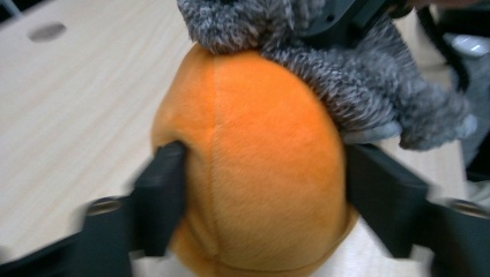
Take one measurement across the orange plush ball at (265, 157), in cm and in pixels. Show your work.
Actual span ≈ 5.4 cm
Endpoints: (187, 171), (341, 144)
Span in the image = √((341 − 187)² + (171 − 144)²) = 156 px
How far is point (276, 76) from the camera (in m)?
0.103
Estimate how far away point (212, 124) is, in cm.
8.1
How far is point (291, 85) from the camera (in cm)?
10.2
